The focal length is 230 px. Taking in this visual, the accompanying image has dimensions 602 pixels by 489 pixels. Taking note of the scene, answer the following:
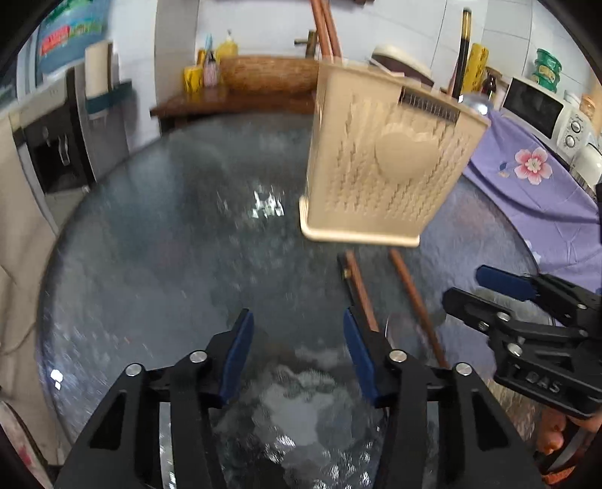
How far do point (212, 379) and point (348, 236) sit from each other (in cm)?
18.2

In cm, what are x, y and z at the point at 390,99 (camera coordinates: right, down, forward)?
(5.8, -9.8, 11.6)

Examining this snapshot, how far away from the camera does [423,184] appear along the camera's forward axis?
17.1 centimetres

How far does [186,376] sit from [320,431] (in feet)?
0.337

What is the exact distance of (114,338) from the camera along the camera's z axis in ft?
0.417

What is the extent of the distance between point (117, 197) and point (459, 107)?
37.8cm

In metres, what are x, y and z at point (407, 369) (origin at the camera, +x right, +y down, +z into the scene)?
(0.037, 0.040, 0.066)

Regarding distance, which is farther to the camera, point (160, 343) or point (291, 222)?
point (291, 222)

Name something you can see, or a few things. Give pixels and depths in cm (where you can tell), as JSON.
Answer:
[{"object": "glass counter", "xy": [158, 233]}, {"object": "beige holder", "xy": [383, 165], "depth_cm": 15.8}]

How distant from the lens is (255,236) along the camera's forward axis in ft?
0.704

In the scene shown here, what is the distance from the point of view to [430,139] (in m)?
0.136

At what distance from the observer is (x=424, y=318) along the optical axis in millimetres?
173

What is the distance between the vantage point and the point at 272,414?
11.9 cm

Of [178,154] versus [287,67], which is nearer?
[178,154]

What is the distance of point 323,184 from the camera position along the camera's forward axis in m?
0.176

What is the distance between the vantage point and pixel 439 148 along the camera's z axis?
0.142 metres

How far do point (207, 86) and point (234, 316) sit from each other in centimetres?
103.1

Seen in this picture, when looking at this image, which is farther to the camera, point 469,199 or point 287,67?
point 287,67
